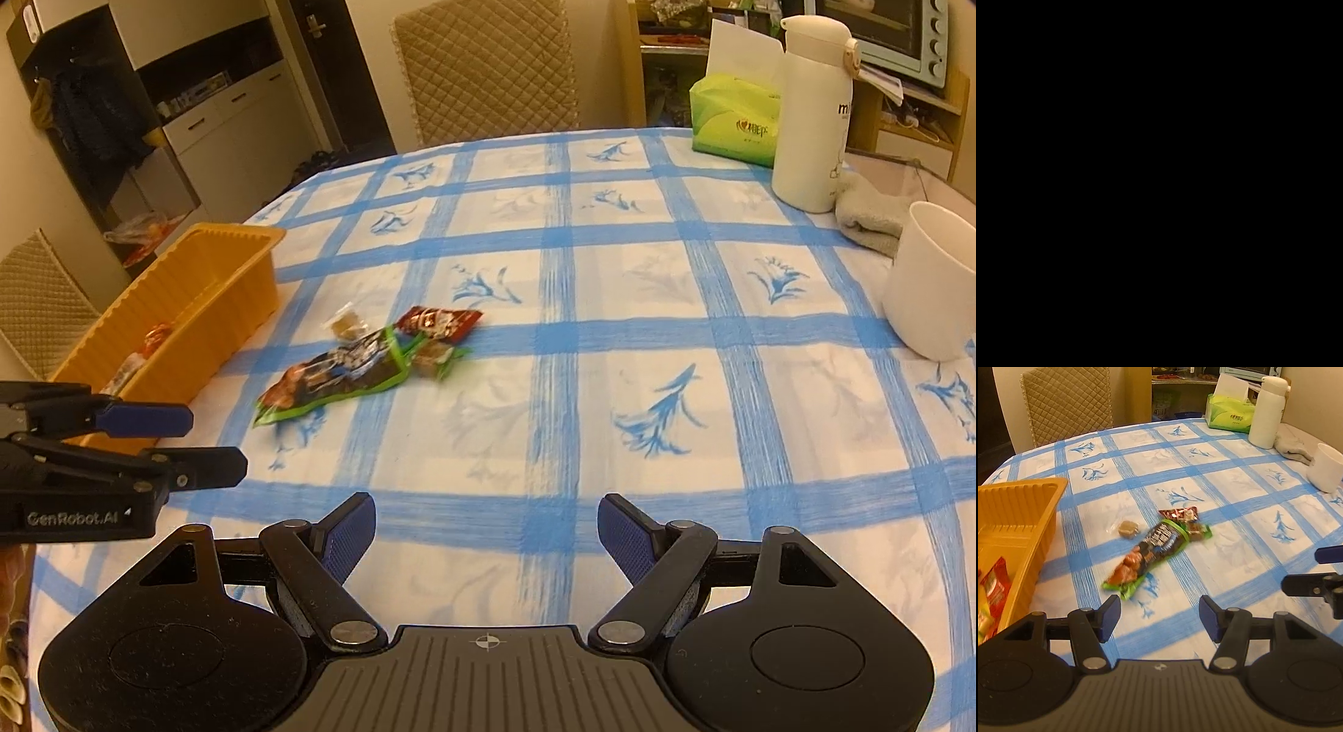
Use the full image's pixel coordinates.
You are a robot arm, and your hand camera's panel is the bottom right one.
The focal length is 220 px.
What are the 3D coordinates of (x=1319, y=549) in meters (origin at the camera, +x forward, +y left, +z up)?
(0.203, -0.177, -0.002)

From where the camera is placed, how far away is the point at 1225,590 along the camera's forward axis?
0.236m

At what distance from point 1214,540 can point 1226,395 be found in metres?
0.437

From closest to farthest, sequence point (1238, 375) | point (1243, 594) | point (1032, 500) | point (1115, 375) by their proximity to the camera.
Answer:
point (1243, 594) < point (1032, 500) < point (1238, 375) < point (1115, 375)

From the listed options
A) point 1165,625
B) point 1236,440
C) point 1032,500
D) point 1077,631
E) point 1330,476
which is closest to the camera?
point 1077,631

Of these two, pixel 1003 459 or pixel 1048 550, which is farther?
pixel 1003 459

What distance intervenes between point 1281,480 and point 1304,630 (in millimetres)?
392

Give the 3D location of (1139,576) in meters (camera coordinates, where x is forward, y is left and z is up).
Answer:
(0.232, 0.023, -0.028)

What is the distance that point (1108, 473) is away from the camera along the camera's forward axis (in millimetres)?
362

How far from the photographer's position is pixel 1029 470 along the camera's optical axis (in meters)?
0.382

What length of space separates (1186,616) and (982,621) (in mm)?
232

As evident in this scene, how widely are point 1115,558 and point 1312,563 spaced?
265 mm

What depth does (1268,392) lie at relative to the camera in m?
0.352

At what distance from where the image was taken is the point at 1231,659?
0.202ft

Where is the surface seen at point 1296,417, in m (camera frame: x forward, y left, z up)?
(0.969, -0.813, 0.785)

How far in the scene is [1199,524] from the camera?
27.6cm

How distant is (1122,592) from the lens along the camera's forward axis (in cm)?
21.9

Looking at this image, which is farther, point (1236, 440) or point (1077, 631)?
point (1236, 440)

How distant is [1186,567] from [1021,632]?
0.200 metres

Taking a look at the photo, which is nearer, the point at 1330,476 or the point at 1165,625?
the point at 1165,625

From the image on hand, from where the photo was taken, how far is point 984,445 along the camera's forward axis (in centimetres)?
196.6

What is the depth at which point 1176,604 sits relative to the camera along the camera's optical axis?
22.5 centimetres

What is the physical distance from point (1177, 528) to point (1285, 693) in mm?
227
